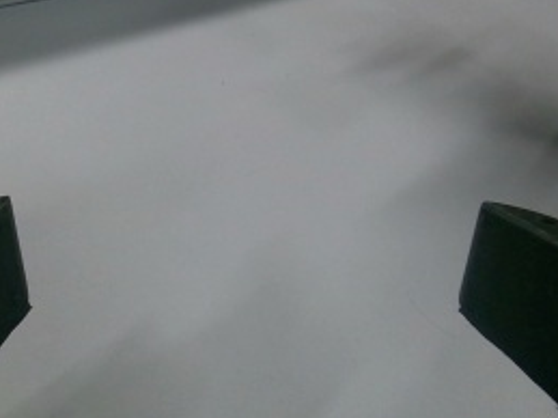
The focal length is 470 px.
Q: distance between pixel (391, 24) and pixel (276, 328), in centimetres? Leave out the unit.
25.5
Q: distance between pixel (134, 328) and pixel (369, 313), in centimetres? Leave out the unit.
8.3
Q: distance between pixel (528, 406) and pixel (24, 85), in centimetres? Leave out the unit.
22.5
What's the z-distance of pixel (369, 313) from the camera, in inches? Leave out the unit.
6.7
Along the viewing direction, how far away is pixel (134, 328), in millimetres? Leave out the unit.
136
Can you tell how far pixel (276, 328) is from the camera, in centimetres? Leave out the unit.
15.3
